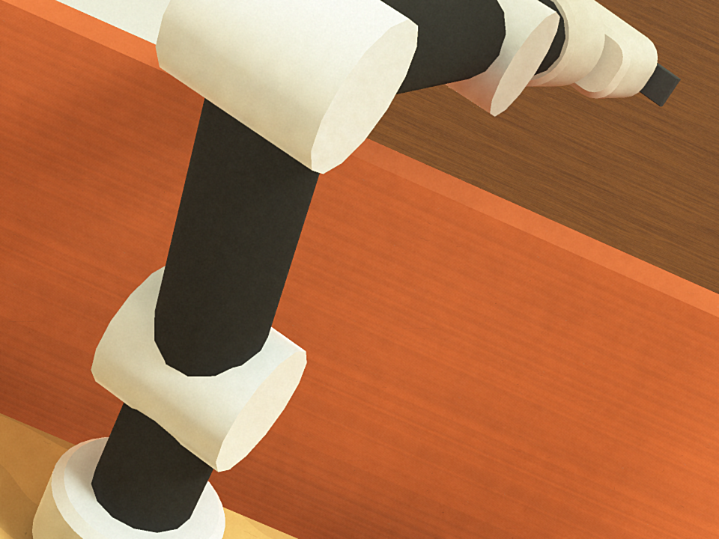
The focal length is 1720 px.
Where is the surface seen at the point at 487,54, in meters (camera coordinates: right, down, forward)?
(0.056, -0.094, 0.749)

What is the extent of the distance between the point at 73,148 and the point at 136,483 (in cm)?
15.2

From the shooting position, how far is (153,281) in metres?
0.65

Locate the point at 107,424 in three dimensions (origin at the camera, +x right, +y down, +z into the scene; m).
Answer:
(-0.118, 0.072, 0.802)

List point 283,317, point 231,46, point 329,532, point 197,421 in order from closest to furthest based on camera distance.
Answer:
point 231,46, point 197,421, point 283,317, point 329,532

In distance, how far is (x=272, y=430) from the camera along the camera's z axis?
79.0 cm

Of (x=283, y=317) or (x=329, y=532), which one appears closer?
(x=283, y=317)

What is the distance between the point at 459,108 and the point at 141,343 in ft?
8.54

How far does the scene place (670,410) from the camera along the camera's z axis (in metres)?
0.75

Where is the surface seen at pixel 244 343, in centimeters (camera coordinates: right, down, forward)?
(-4.2, 2.7, 62.6)

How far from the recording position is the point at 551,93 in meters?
3.44

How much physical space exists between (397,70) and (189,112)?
0.18 meters

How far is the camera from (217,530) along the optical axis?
0.70 m

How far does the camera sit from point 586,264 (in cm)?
72.4

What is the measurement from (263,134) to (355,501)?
30.8cm

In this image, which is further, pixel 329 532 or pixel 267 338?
pixel 329 532

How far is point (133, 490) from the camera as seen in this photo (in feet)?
2.21

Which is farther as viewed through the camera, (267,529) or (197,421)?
(267,529)

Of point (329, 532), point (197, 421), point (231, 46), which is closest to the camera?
point (231, 46)

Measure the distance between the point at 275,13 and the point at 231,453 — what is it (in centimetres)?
20.3

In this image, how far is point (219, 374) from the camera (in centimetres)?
63.6

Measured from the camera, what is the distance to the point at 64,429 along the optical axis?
807 mm

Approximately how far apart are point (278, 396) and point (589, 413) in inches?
6.48
